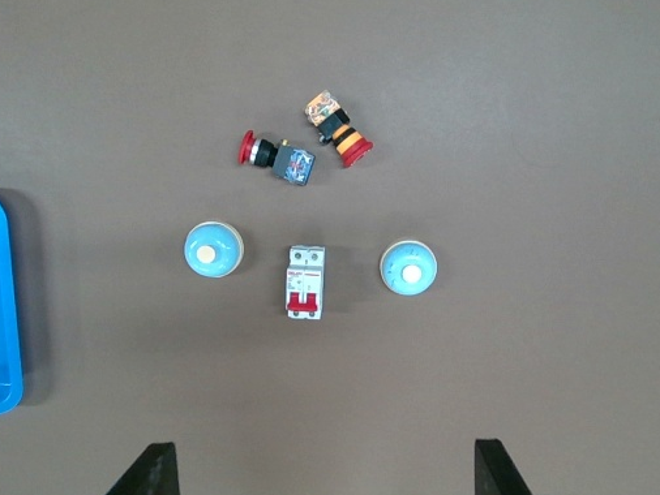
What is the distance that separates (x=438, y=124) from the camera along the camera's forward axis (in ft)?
1.809

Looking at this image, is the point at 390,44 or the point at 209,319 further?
the point at 209,319

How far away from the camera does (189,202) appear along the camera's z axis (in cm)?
58.0

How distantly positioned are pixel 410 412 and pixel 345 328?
0.134 metres

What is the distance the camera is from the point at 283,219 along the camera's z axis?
579 mm

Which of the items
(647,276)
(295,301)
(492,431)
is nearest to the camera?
(295,301)

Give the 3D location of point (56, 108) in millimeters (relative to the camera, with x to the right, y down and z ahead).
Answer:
(-297, -151, 570)

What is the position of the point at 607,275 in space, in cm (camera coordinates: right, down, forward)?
(32.4, 3.3, 56.9)

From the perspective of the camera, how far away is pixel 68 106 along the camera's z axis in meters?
0.569

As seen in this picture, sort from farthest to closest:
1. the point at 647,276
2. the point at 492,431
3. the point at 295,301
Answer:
the point at 492,431
the point at 647,276
the point at 295,301

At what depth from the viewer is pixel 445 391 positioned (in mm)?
603

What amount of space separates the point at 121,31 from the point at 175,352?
1.185 ft

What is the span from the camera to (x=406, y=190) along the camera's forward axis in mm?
566

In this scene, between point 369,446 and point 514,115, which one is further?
point 369,446

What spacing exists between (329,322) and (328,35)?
1.042 ft

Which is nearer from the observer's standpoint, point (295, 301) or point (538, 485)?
point (295, 301)

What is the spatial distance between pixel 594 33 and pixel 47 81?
0.589 meters

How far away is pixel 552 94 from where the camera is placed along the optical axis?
539 mm

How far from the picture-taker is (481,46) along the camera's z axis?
0.535 metres

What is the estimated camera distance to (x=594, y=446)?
1.987 ft

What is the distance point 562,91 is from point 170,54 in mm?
424

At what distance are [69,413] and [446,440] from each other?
18.50 inches

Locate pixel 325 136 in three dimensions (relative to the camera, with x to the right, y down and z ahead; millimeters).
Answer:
(-4, -117, 539)
